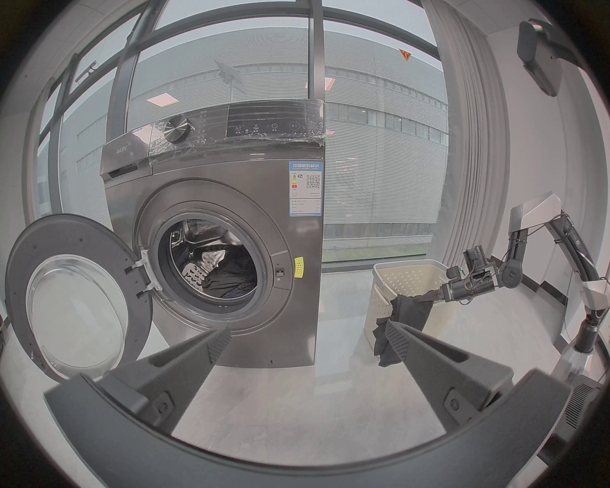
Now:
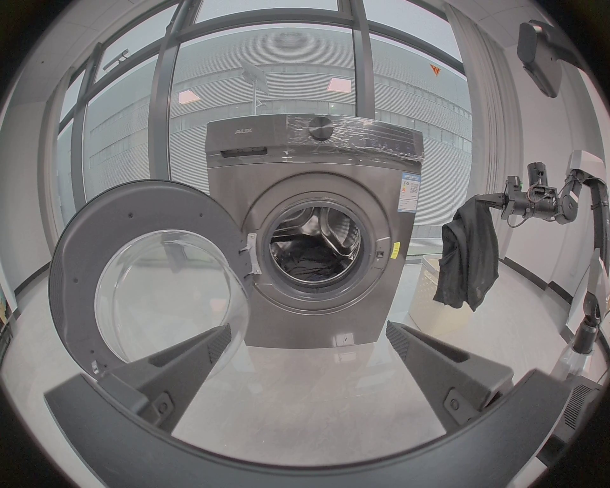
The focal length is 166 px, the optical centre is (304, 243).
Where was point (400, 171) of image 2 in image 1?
[287, 161]
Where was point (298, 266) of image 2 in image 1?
[215, 280]
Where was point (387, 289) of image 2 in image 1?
[304, 313]
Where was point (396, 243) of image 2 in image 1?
[298, 258]
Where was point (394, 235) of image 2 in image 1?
[291, 248]
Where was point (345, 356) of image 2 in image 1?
[275, 379]
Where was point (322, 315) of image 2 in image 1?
[233, 336]
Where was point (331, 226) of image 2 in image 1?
hidden
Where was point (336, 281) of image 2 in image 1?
[246, 300]
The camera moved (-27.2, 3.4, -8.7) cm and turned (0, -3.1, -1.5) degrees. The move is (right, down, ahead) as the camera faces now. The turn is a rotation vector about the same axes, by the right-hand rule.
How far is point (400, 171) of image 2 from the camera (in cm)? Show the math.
Match in image 1: (287, 161)
Lens distortion: too large to triangulate
Estimated depth ≈ 38.4 cm
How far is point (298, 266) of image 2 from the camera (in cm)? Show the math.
Match in image 1: (215, 280)
Lens distortion: too large to triangulate
Estimated depth ≈ 66.6 cm
